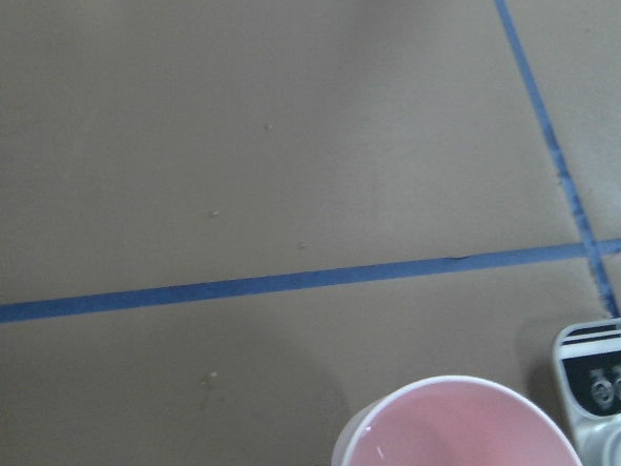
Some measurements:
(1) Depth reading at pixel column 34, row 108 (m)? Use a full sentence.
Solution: The range from the camera to pixel column 34, row 108 is 0.306 m.
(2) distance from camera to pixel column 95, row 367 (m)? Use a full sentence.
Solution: The estimated depth of pixel column 95, row 367 from the camera is 0.258 m.
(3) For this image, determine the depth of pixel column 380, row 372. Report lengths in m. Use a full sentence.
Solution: Pixel column 380, row 372 sits 0.281 m from the camera.
